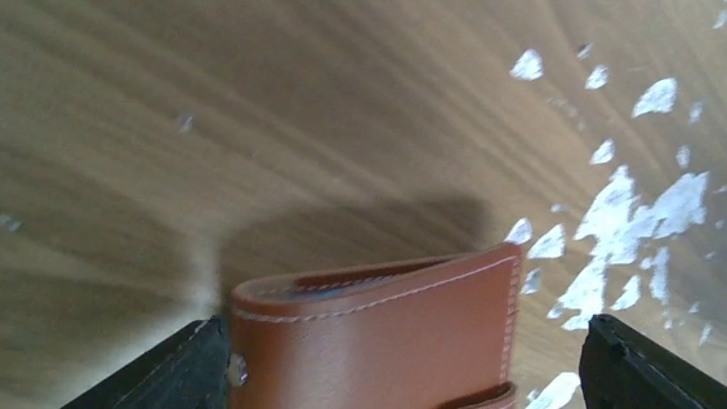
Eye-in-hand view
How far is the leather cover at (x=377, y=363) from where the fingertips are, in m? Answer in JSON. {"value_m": 0.021}
